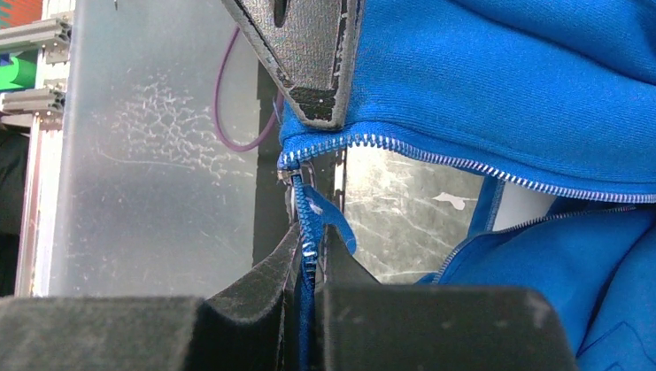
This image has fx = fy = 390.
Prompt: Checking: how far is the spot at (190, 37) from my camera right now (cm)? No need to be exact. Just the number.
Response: 56

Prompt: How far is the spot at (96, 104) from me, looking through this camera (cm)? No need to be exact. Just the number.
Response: 62

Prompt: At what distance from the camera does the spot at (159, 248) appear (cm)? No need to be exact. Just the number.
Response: 55

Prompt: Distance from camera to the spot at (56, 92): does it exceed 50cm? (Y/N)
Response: Y

